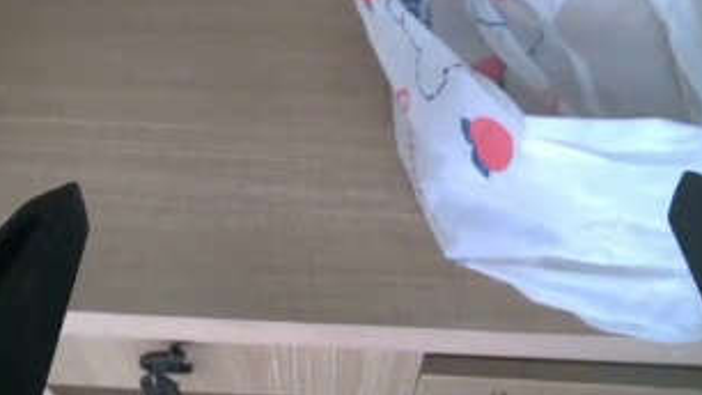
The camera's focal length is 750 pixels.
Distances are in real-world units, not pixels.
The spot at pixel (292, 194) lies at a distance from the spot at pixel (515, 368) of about 0.181 meters.
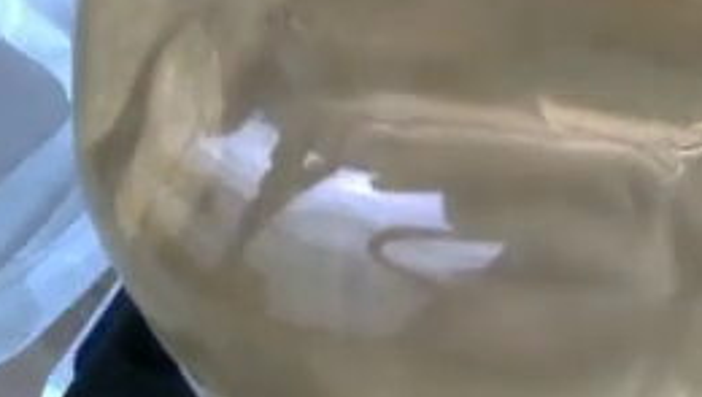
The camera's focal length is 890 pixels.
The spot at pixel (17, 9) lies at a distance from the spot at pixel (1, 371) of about 0.152 meters.
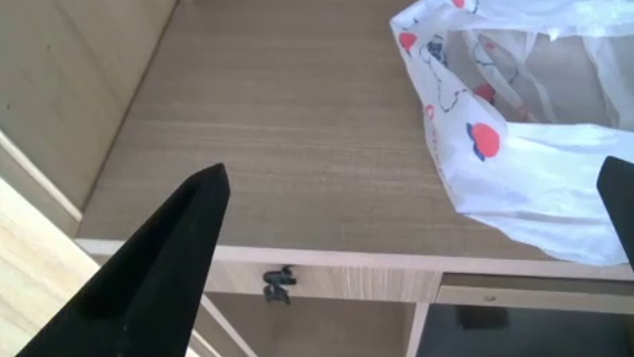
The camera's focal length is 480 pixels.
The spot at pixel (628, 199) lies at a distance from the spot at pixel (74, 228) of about 0.438 meters.
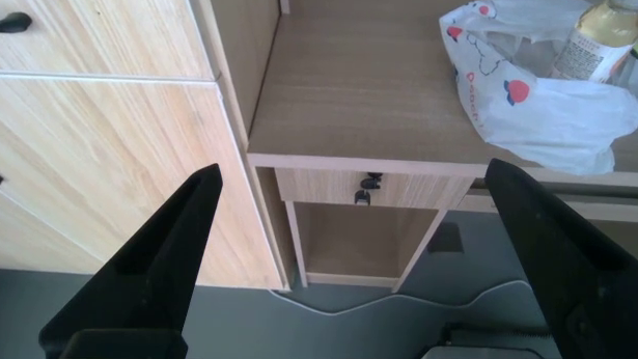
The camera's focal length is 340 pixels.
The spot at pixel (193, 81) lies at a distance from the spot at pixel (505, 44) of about 0.497 meters.
